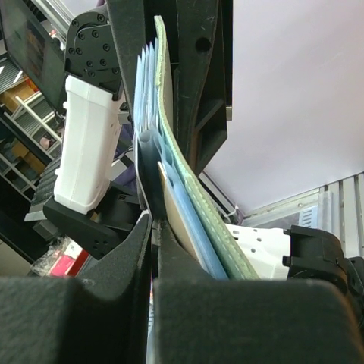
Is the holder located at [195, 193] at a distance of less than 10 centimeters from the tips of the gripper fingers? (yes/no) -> Yes.
